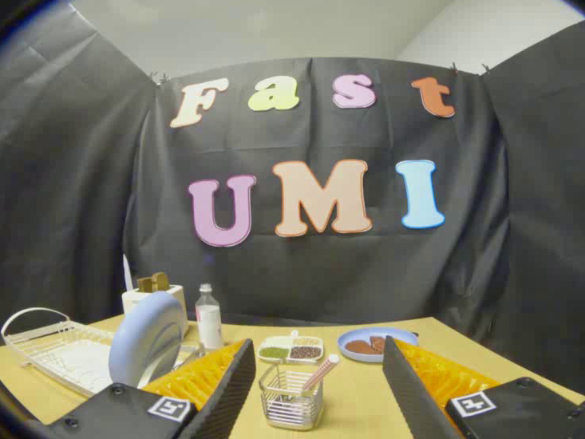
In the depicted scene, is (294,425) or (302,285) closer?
(294,425)

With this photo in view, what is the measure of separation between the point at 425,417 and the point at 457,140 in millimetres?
1131

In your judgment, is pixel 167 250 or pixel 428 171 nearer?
pixel 428 171

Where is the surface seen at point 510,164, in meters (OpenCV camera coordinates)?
(0.855, -0.281, 0.759)

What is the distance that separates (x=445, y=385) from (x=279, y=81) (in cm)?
132.4

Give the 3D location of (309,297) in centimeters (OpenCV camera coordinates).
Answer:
(5.7, 32.4, 91.4)

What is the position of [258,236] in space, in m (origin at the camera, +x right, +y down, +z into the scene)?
(-0.130, 0.072, 0.980)

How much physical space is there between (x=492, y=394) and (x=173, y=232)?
1.135 m

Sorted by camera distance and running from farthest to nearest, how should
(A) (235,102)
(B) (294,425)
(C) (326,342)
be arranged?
(A) (235,102)
(C) (326,342)
(B) (294,425)

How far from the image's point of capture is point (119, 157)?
3.296ft

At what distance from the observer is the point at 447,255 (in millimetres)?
789

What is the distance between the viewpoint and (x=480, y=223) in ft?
2.605

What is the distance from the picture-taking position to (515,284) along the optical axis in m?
0.671

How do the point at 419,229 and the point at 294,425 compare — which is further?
the point at 419,229

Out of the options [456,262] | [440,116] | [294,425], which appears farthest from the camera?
[440,116]

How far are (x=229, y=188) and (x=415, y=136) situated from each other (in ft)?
2.587

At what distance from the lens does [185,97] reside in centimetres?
117.0

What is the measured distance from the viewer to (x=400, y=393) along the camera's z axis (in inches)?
3.63

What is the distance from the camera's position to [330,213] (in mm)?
944

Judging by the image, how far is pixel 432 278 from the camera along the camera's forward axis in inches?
31.08

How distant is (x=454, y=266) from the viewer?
79.5cm

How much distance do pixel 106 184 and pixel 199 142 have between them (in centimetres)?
48.1

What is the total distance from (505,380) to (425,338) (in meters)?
0.284
